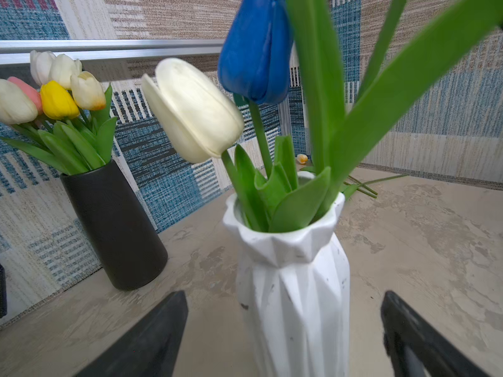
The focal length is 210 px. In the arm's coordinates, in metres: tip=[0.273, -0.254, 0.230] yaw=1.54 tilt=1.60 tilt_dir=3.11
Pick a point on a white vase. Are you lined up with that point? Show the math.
White vase: pixel (294, 267)
Where the gripper would land if lowered vertically: below the image
Offset right in the image ≈ 0.007 m
Offset up in the image ≈ 0.020 m
Image right, in the arm's axes = (cos(yaw), sin(yaw)) = (cos(1.54), sin(1.54)) = (0.031, 1.000)
Image up, in the arm's axes = (-sin(yaw), cos(yaw)) = (-1.000, 0.031)
Move = offset right · image right + offset up · image up = 0.007 · (0.031, 1.000) + 0.020 · (-1.000, 0.031) = (-0.020, 0.008) m
Goal = tip + move = (0.273, -0.254) + (-0.020, 0.008) = (0.253, -0.246) m
Distance to move = √((-0.020)² + 0.008²) = 0.022 m
Lined up (within 0.02 m)? 0.022 ≥ 0.02, so no
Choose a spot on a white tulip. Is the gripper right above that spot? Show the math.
White tulip: pixel (200, 118)
Where the gripper would land if lowered vertically: below the image
Offset right in the image ≈ -0.023 m
Offset up in the image ≈ 0.028 m
Image right, in the arm's axes = (cos(yaw), sin(yaw)) = (cos(1.54), sin(1.54)) = (0.031, 1.000)
Image up, in the arm's axes = (-sin(yaw), cos(yaw)) = (-1.000, 0.031)
Move = offset right · image right + offset up · image up = -0.023 · (0.031, 1.000) + 0.028 · (-1.000, 0.031) = (-0.029, -0.022) m
Goal = tip + move = (0.273, -0.254) + (-0.029, -0.022) = (0.244, -0.276) m
Distance to move = √((-0.029)² + (-0.022)²) = 0.036 m
Lined up (within 0.02 m)? 0.036 ≥ 0.02, so no
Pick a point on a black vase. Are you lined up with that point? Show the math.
Black vase: pixel (128, 246)
Where the gripper would land if lowered vertically: below the image
Offset right in the image ≈ -0.280 m
Offset up in the image ≈ 0.225 m
Image right, in the arm's axes = (cos(yaw), sin(yaw)) = (cos(1.54), sin(1.54)) = (0.031, 1.000)
Image up, in the arm's axes = (-sin(yaw), cos(yaw)) = (-1.000, 0.031)
Move = offset right · image right + offset up · image up = -0.280 · (0.031, 1.000) + 0.225 · (-1.000, 0.031) = (-0.234, -0.273) m
Goal = tip + move = (0.273, -0.254) + (-0.234, -0.273) = (0.039, -0.527) m
Distance to move = √((-0.234)² + (-0.273)²) = 0.360 m
Lined up (within 0.02 m)? 0.360 ≥ 0.02, so no
